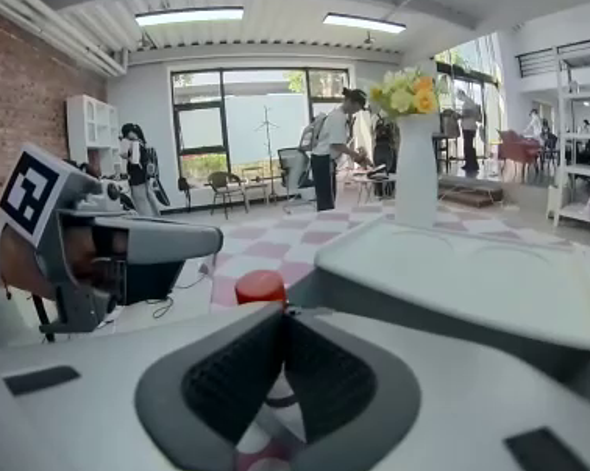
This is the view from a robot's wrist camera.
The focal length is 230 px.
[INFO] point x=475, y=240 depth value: 9 in
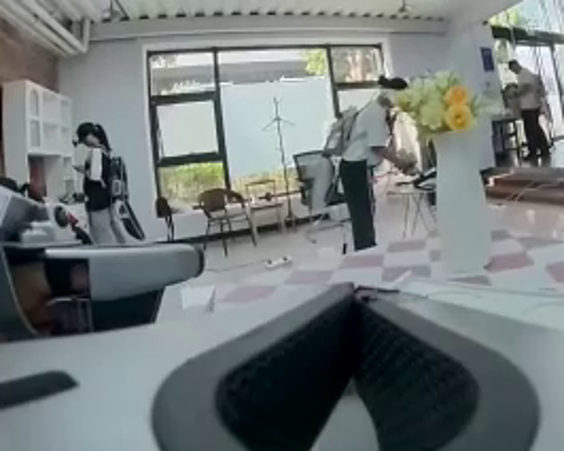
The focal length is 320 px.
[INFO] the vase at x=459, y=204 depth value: 19 in
